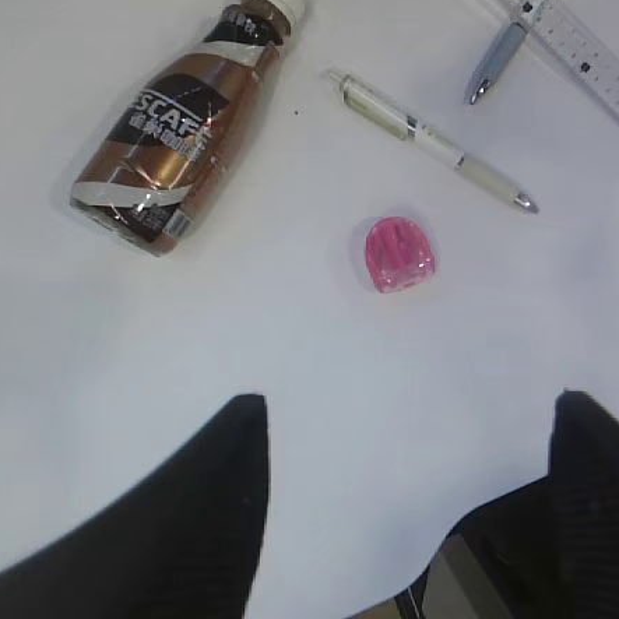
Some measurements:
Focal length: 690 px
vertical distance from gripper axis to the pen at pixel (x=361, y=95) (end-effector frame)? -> Up: 2 cm.
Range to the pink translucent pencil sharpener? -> 39 cm.
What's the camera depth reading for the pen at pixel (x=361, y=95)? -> 40 cm.
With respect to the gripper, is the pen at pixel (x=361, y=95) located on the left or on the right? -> Left.
